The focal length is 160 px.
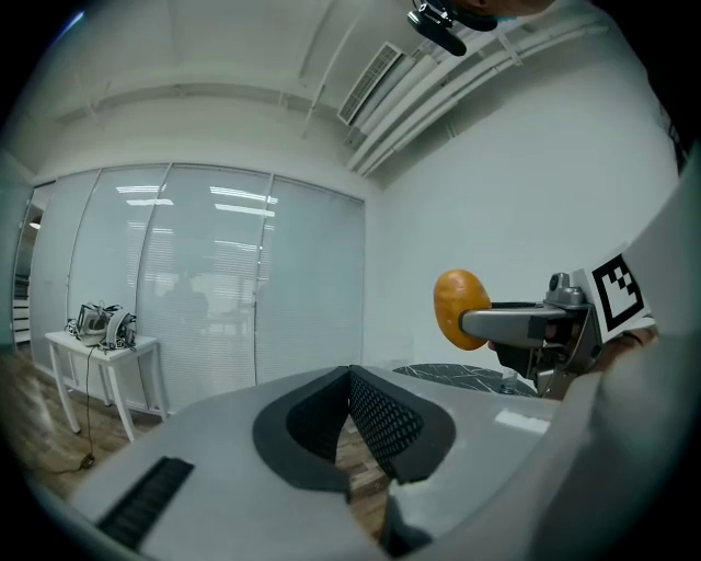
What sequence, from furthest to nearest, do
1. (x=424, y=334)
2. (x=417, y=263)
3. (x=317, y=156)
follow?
(x=317, y=156), (x=417, y=263), (x=424, y=334)

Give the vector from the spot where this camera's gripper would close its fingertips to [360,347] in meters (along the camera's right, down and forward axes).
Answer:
(0.109, 0.682, 1.641)

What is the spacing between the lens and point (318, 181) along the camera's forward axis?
5.444 feet

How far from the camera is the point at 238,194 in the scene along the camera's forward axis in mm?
1288

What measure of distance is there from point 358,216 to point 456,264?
1.218 meters

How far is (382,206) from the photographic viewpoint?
2057mm

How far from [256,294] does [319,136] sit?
6.760 feet

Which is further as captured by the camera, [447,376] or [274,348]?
[274,348]

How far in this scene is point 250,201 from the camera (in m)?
1.342

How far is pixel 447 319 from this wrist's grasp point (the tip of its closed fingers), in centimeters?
11.1

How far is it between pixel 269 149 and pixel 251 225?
3.052 feet

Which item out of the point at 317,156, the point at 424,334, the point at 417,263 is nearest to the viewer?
the point at 424,334

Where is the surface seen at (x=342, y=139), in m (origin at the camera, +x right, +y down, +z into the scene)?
(-0.110, -1.957, 1.876)

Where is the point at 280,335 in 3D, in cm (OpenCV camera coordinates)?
(-62.2, 49.1, 138.6)

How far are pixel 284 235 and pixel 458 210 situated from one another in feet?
5.062

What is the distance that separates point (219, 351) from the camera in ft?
3.686

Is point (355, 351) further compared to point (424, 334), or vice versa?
point (355, 351)

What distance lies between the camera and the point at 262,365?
1.277m

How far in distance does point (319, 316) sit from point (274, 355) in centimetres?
55.3

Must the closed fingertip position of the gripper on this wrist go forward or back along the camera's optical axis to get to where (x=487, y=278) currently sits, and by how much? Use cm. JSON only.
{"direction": "forward", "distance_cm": 82.2}

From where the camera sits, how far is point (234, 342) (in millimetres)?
1196

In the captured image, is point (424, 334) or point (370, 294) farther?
point (370, 294)

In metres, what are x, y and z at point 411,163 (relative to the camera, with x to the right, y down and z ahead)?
(0.706, -1.364, 1.621)

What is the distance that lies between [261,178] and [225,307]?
128.5cm

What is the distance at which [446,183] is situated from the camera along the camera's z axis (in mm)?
1238

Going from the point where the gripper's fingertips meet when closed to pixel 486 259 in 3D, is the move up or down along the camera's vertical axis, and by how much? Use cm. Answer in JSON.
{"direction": "up", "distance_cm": 20.6}

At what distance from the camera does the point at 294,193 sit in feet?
5.079
